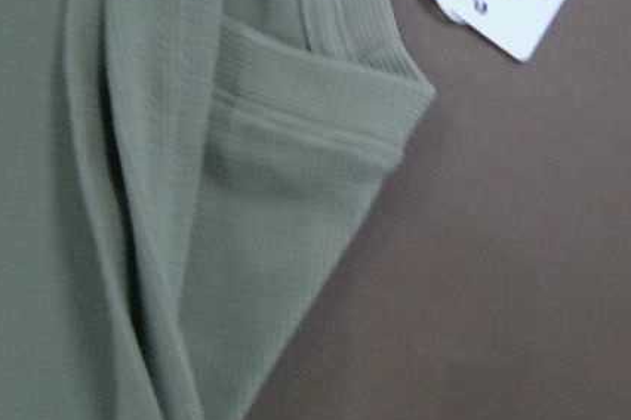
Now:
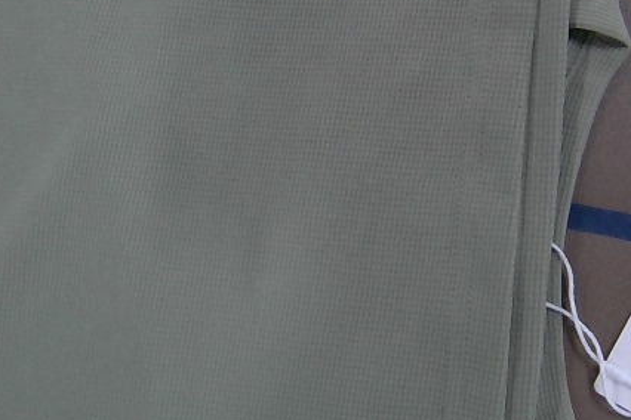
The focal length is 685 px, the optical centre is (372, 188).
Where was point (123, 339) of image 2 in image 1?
out of view
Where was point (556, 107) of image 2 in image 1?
out of view
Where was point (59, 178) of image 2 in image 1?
out of view
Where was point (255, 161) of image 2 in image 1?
out of view
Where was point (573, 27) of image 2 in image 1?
out of view
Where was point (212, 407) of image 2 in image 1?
out of view
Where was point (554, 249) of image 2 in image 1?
out of view
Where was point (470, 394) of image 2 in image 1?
out of view
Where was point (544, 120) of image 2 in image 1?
out of view
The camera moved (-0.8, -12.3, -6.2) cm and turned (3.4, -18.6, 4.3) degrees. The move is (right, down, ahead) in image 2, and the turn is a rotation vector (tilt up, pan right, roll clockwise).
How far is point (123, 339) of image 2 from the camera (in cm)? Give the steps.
Match in image 1: out of view, so can't triangulate
Depth by eye ≈ 27.3 cm
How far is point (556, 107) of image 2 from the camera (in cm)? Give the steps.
Match in image 1: out of view, so can't triangulate
Depth by eye ≈ 25.6 cm
